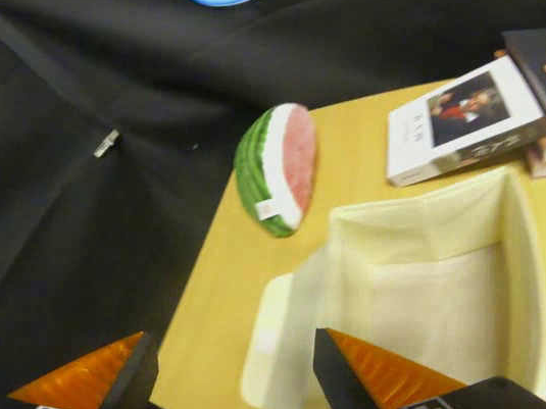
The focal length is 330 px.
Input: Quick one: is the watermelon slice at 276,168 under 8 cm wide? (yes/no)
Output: no
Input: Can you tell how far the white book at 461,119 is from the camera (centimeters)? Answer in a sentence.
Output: The camera sees the white book at 461,119 at a depth of 40.5 cm.
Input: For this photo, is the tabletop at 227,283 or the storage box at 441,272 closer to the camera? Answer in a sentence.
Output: Comparing the tabletop at 227,283 with the storage box at 441,272, the nearer to the camera is the storage box.
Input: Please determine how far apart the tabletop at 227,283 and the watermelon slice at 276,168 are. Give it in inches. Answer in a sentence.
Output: From the tabletop at 227,283 to the watermelon slice at 276,168 it is 10.6 in.
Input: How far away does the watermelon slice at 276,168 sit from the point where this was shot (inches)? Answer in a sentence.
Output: Looking through the camera, the watermelon slice at 276,168 is about 22.6 in away.
